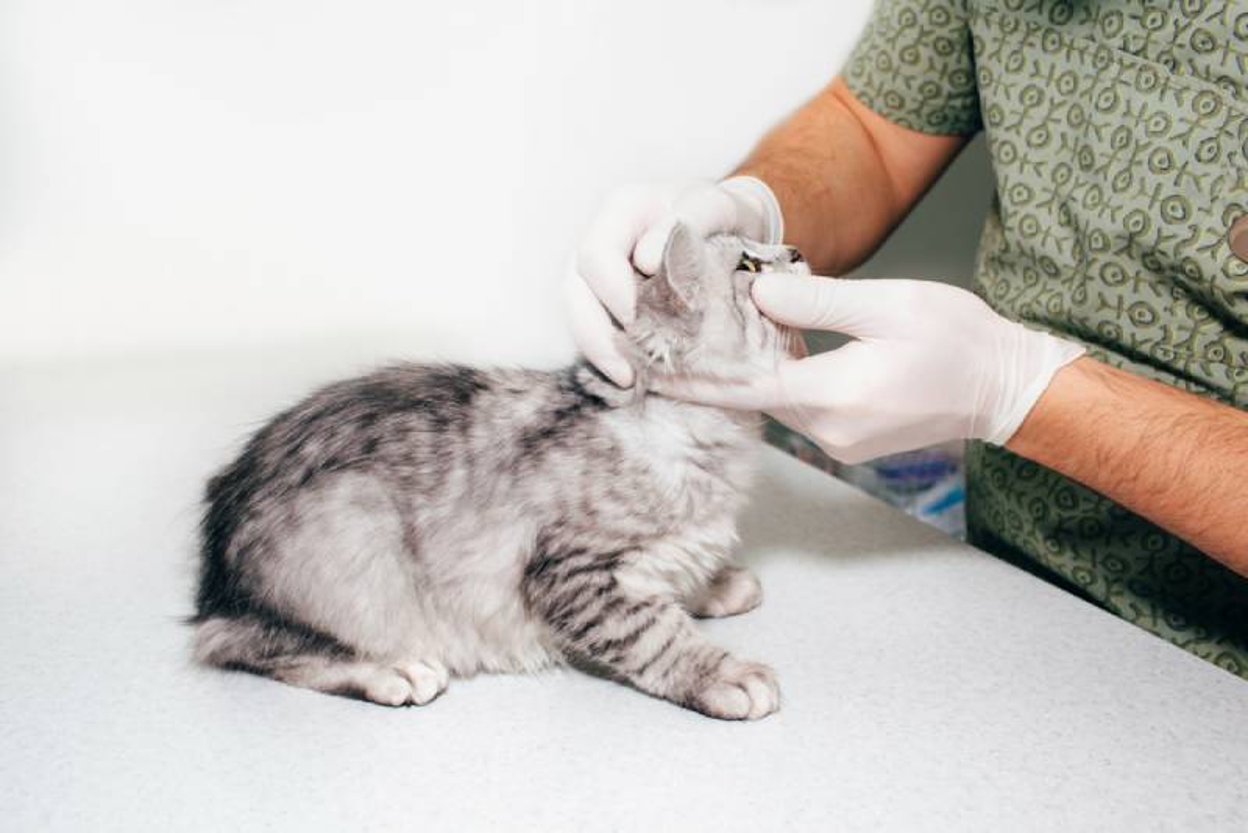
- the white latex glove @ (893, 365) width (real): 0.087 m
- depth reading for the gray tabby kitten: 0.667 m
